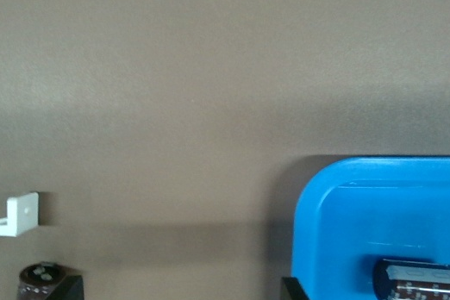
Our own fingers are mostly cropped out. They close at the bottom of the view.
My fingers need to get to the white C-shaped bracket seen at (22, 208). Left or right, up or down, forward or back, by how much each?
10.9 cm to the left, 3.1 cm up, 5.8 cm forward.
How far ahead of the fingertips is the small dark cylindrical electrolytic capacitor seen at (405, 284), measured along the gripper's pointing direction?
3.9 cm.
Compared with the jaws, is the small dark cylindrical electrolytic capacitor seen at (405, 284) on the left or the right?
Right.
